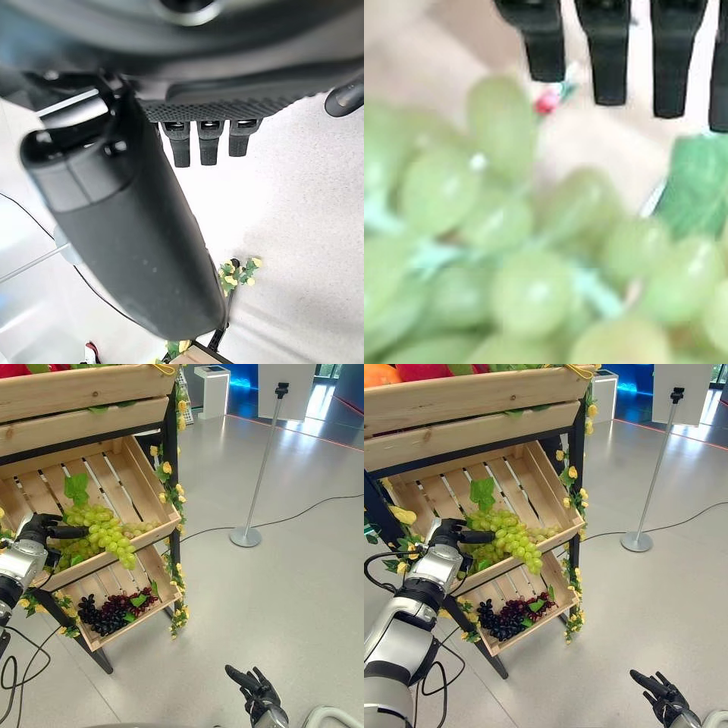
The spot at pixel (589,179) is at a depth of fourteen centimetres.
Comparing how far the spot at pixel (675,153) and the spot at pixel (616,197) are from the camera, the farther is the spot at pixel (675,153).
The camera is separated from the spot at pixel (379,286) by eleven centimetres.
